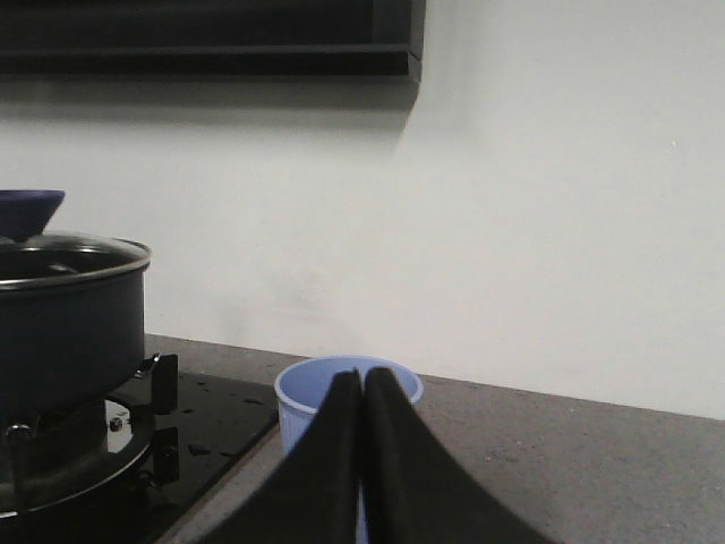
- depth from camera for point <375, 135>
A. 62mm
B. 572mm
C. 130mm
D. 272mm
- B
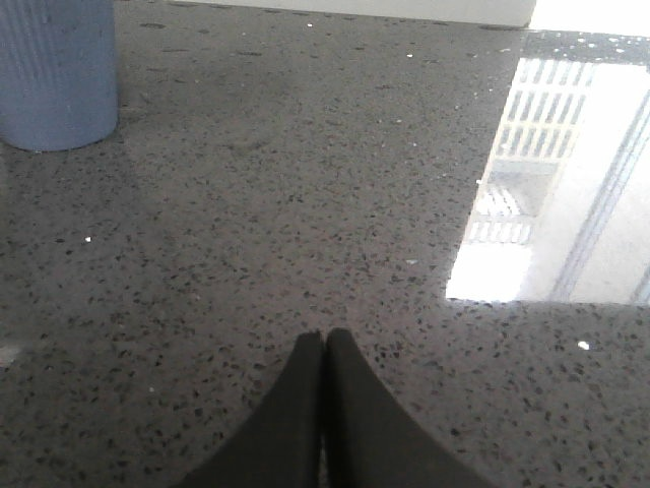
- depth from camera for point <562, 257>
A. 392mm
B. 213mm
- B
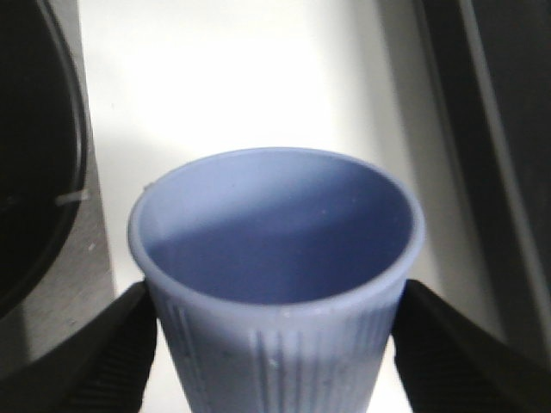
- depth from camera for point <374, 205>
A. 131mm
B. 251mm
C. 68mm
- A
